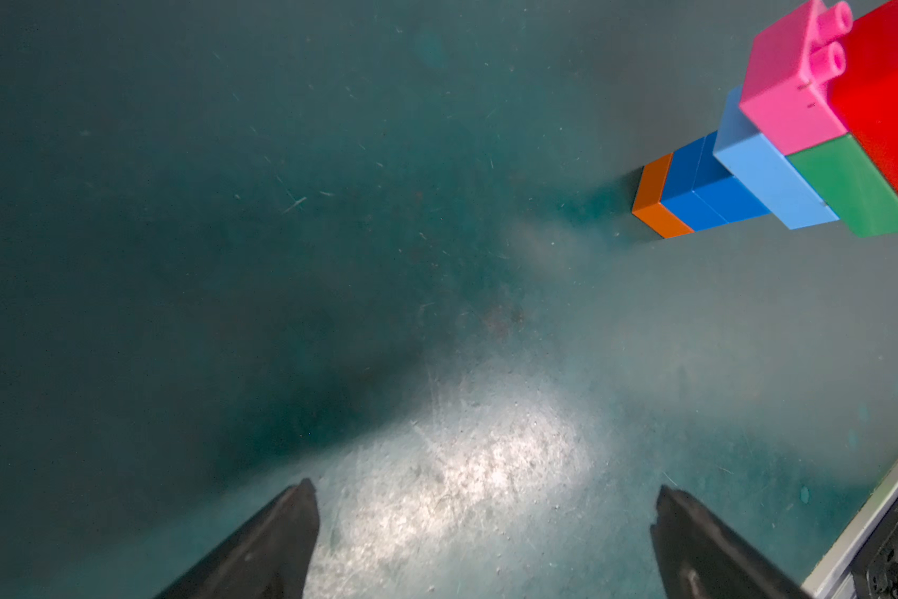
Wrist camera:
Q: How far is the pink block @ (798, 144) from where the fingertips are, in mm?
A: 156
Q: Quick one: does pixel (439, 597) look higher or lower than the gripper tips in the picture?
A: lower
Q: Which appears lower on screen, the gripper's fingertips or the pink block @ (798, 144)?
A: the gripper's fingertips
